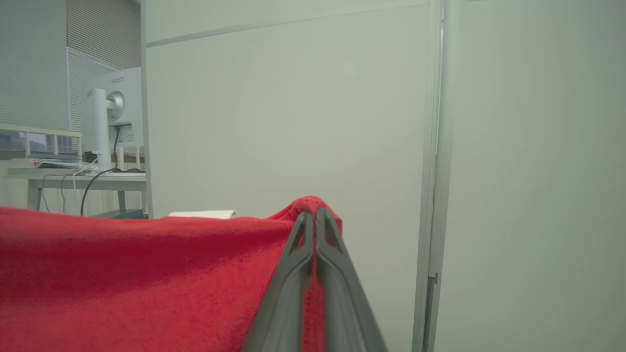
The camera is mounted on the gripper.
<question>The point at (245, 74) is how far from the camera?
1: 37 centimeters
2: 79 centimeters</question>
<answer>2</answer>
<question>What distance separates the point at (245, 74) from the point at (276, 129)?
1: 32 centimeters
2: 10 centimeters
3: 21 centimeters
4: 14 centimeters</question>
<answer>3</answer>
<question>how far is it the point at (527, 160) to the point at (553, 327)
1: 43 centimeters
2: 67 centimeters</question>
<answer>1</answer>
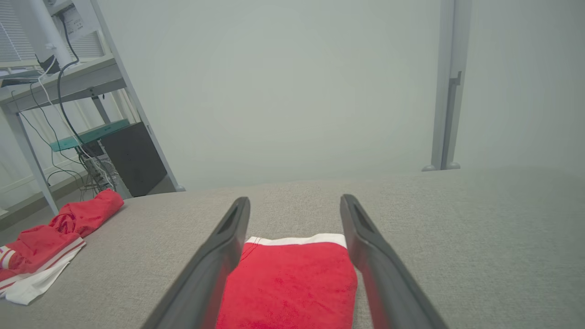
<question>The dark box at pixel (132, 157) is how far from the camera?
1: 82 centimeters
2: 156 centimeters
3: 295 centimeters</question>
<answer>2</answer>
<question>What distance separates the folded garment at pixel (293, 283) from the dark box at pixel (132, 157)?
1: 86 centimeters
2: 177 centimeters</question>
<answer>2</answer>
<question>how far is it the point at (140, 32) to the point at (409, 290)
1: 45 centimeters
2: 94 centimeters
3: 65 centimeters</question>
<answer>2</answer>
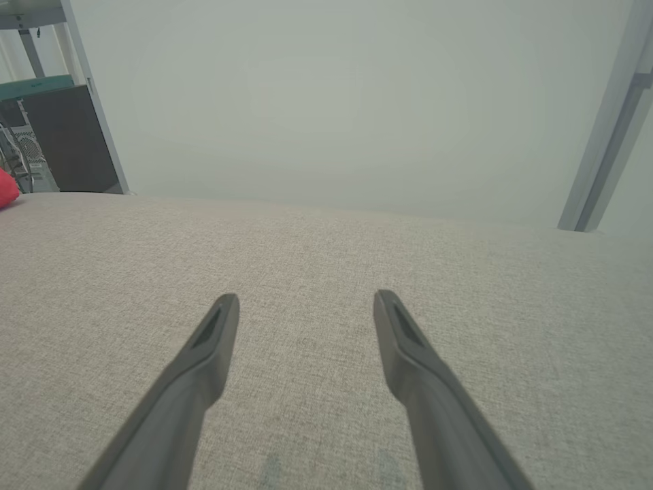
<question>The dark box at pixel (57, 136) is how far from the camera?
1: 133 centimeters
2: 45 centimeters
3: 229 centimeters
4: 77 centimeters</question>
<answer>1</answer>
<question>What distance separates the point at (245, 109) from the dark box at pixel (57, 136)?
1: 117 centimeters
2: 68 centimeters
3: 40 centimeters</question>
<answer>1</answer>
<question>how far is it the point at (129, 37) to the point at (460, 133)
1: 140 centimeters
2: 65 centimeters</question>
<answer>2</answer>
